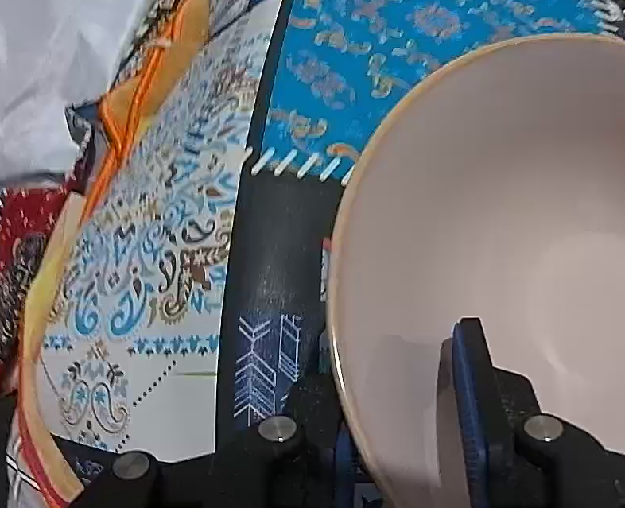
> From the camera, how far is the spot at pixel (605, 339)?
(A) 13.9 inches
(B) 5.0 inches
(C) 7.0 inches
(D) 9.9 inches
B
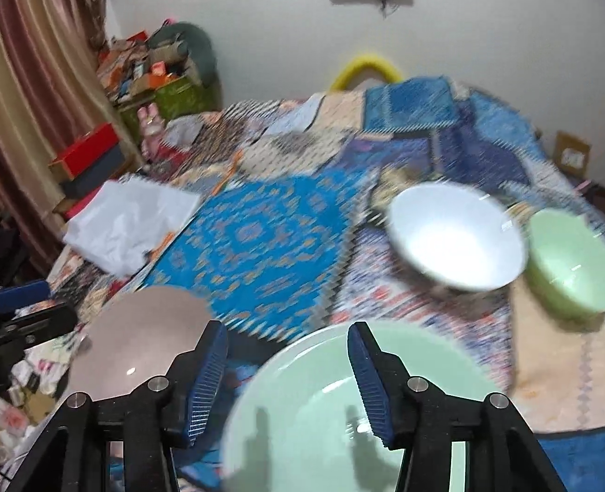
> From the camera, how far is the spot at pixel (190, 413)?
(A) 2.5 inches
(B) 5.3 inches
A
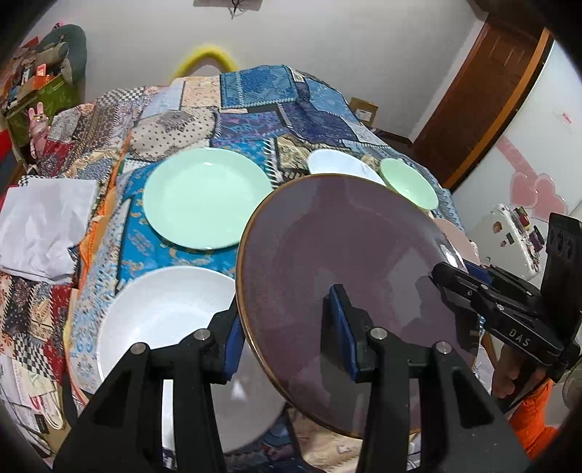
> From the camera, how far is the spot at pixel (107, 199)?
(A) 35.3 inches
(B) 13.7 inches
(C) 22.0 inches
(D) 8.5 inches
B
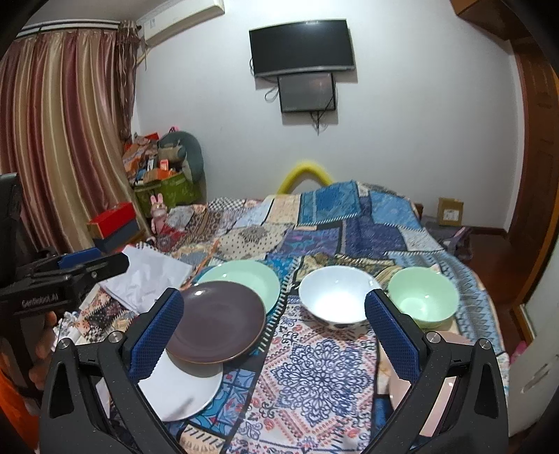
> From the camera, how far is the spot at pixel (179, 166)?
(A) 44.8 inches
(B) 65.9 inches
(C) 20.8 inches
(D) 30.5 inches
B
